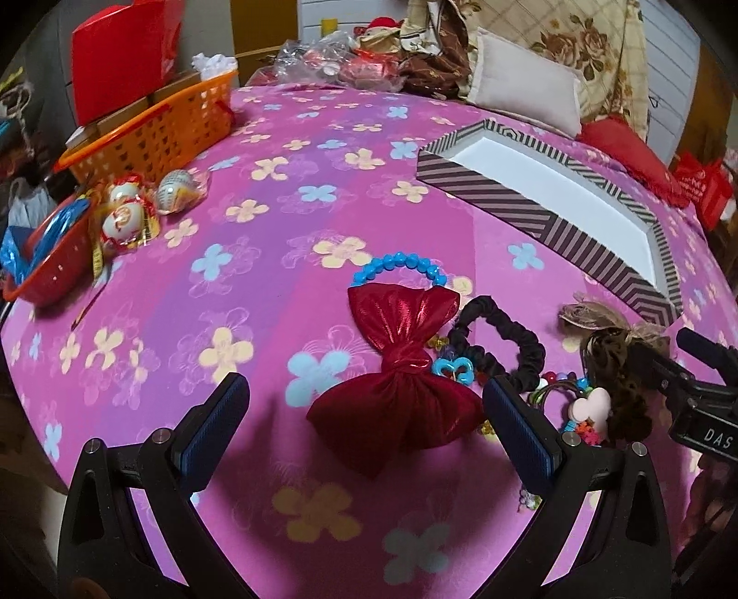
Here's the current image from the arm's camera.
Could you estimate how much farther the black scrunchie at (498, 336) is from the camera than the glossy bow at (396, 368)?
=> Around 0.037 metres.
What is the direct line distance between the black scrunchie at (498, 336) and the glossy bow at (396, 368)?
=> Around 0.083 metres.
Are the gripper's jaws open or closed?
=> The gripper is open.
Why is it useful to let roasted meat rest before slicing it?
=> Resting helps the meat keep more of its juices when it is cut.
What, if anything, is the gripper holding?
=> Nothing
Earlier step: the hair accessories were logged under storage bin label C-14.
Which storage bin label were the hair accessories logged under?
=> Bin label C-14
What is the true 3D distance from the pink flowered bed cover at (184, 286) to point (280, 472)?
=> Around 0.161 metres.
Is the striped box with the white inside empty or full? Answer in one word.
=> Empty
